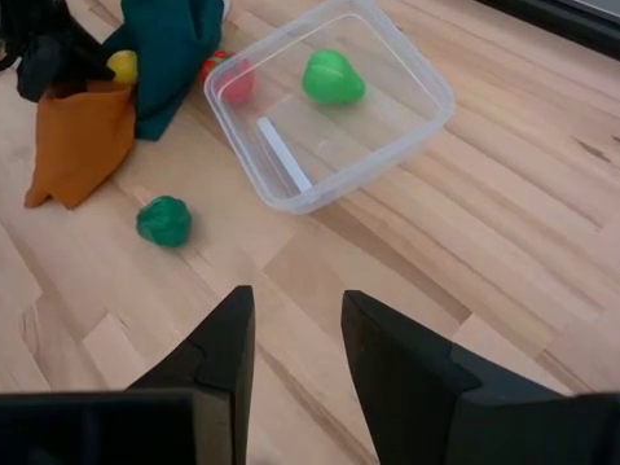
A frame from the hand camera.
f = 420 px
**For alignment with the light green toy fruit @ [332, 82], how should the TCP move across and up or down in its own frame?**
right: 2.4 inches, up: 2.1 inches

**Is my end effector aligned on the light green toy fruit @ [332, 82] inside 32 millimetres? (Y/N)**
N

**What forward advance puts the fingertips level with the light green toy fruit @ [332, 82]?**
12.6 inches

